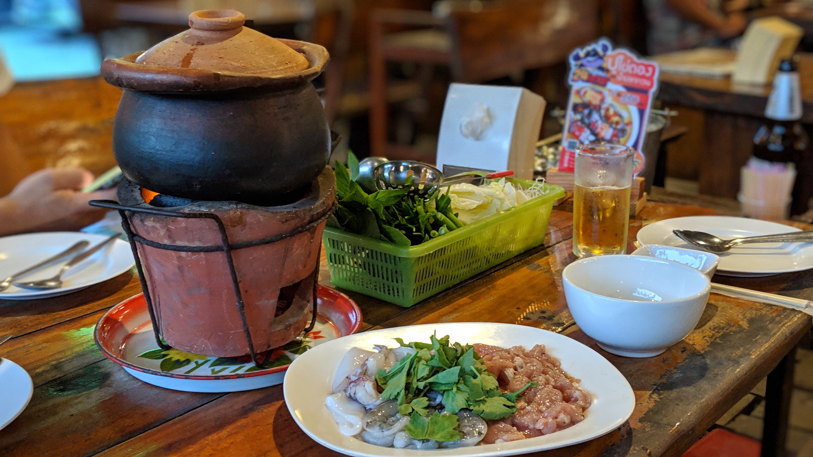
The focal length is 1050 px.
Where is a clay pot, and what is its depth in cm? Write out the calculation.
Pixel: (220, 113)
Opposite edges: (118, 110), (326, 118)
Size in pixels = sqrt((326 - 118)^2 + (118 - 110)^2) = 208 px
Real size ≈ 18.4 cm
Distance from the camera = focal length * real size / size in pixels = 1050 * 18.4 / 208 = 92.9 cm
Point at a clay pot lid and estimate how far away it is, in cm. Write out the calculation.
Pixel: (217, 58)
Opposite edges: (101, 67), (326, 52)
Size in pixels = sqrt((326 - 101)^2 + (67 - 52)^2) = 225 px
Real size ≈ 19.9 cm
Distance from the camera = focal length * real size / size in pixels = 1050 * 19.9 / 225 = 92.9 cm
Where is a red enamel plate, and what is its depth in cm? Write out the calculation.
Pixel: (213, 371)
Opposite edges: (106, 354), (359, 329)
Size in pixels = sqrt((359 - 106)^2 + (354 - 329)^2) = 254 px
Real size ≈ 24.8 cm
Distance from the camera = focal length * real size / size in pixels = 1050 * 24.8 / 254 = 102.5 cm
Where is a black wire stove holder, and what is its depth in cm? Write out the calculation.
Pixel: (211, 249)
Opposite edges: (89, 202), (316, 288)
Size in pixels = sqrt((316 - 89)^2 + (288 - 202)^2) = 243 px
Real size ≈ 21.9 cm
Distance from the camera = focal length * real size / size in pixels = 1050 * 21.9 / 243 = 94.6 cm
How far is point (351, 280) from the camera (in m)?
1.16
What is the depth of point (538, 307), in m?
1.11
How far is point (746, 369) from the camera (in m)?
0.98
